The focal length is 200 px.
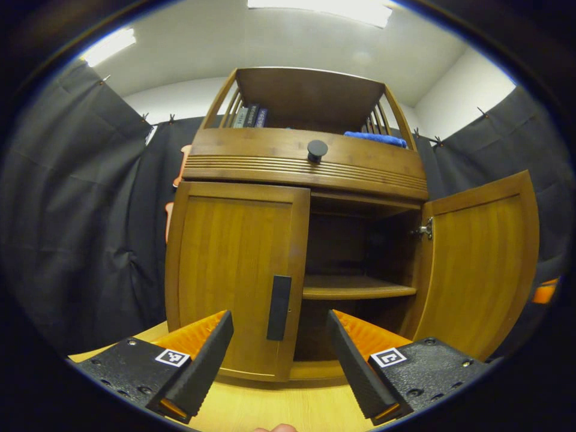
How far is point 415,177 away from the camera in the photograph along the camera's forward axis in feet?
1.19

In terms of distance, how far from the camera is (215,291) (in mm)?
309

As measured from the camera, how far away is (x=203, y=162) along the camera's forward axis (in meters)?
0.36

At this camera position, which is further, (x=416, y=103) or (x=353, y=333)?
(x=416, y=103)

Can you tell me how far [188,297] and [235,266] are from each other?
12.8 cm

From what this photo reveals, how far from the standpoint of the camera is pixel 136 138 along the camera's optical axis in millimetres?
872

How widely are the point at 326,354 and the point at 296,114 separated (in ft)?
3.49

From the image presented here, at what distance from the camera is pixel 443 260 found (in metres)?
0.27

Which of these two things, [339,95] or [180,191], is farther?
[339,95]

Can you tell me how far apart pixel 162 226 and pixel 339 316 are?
1001mm

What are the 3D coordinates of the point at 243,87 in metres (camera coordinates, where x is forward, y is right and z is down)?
(0.616, -0.180, -0.612)

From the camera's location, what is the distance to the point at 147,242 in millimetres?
844

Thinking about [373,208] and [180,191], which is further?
[373,208]

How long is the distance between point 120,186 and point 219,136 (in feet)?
2.86

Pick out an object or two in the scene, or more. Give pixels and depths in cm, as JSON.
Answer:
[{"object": "round black knob", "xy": [317, 149], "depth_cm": 33.0}, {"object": "black handle", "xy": [278, 306], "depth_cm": 28.6}, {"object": "blue cloth", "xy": [375, 137], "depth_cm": 41.4}, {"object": "shelf", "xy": [358, 291], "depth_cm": 35.5}, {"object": "wooden shoe cabinet", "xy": [296, 173], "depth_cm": 35.7}]

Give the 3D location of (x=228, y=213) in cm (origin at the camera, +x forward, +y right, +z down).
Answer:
(33.9, -10.8, -0.5)

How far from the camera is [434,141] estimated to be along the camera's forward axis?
94.8 cm

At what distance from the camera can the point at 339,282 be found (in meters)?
0.48
